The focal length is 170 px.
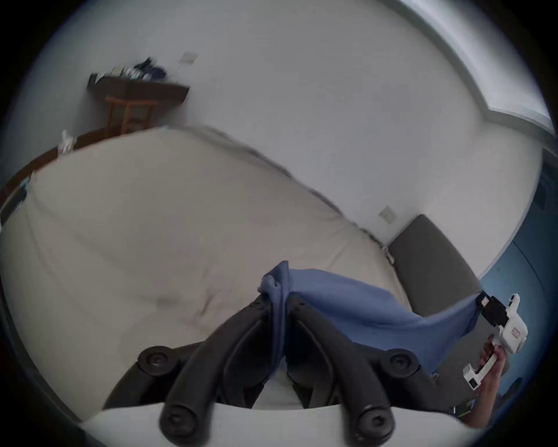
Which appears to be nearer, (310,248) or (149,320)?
(149,320)

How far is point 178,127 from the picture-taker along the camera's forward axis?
83.8cm

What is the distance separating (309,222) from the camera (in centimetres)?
84.8

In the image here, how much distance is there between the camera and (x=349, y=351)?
0.050 m

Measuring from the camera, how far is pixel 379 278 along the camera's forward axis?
0.857m

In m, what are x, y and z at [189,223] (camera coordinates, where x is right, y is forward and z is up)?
(-0.254, 0.422, 0.003)

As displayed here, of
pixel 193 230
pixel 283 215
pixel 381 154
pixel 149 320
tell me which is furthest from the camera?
pixel 381 154

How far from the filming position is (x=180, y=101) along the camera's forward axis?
963 millimetres

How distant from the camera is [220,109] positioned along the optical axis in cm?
102.8

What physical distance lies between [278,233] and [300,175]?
2.449ft

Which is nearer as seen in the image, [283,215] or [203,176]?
[203,176]

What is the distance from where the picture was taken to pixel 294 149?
1.131 m

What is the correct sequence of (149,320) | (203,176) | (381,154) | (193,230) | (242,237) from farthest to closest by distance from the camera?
(381,154)
(203,176)
(242,237)
(193,230)
(149,320)

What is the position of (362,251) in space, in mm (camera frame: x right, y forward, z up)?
(547, 993, -177)

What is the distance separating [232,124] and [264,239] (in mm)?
1019

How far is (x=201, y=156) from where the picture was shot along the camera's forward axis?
0.720 metres

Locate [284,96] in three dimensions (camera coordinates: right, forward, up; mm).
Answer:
(36, 932, 891)

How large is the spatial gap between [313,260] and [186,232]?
0.460m

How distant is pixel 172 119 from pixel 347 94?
1.443 m

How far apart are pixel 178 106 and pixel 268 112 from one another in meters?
0.819

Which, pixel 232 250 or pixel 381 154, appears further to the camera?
pixel 381 154

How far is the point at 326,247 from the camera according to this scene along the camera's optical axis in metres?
0.759

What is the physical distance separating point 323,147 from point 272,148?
0.376 meters
